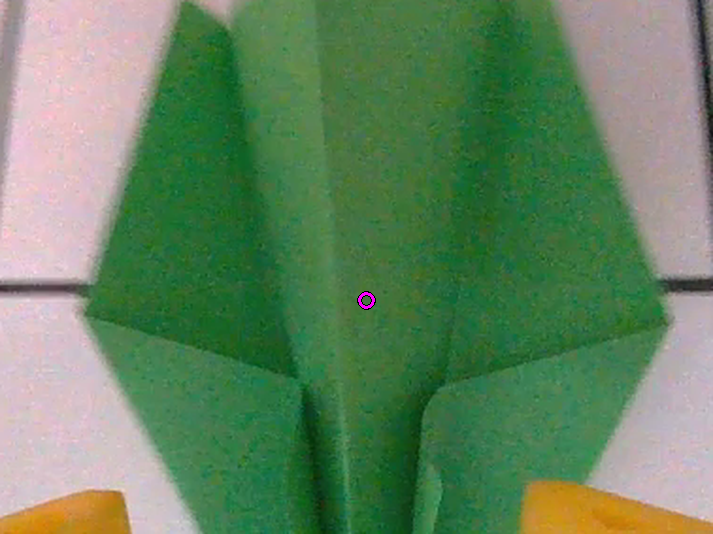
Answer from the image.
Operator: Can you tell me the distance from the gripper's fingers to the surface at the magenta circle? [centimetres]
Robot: 7.9
